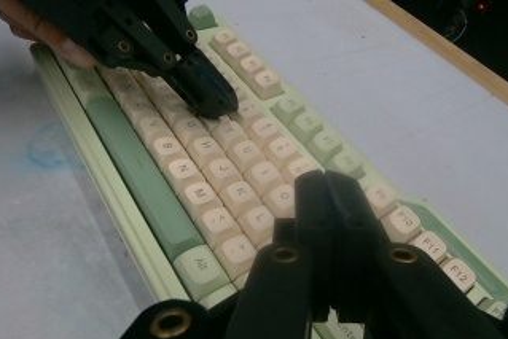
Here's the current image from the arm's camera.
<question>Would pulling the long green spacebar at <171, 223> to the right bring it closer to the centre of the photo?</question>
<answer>yes</answer>
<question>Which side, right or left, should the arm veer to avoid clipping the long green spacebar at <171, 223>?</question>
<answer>right</answer>
